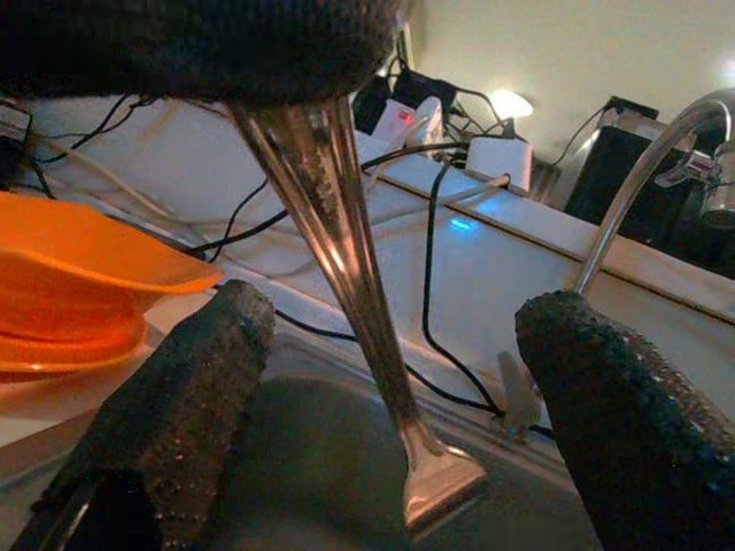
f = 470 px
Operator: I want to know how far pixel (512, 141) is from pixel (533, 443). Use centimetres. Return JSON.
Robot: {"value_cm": 31.6}
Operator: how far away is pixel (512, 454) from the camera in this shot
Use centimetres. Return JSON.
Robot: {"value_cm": 44.1}
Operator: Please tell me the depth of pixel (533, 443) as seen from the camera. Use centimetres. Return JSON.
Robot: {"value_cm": 47.7}
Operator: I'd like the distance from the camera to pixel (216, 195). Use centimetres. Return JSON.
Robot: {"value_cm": 55.3}
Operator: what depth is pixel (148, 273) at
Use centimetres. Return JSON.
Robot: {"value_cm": 35.0}
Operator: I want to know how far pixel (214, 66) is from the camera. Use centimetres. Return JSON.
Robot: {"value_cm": 5.0}
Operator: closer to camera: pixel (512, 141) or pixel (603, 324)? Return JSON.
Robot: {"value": "pixel (603, 324)"}
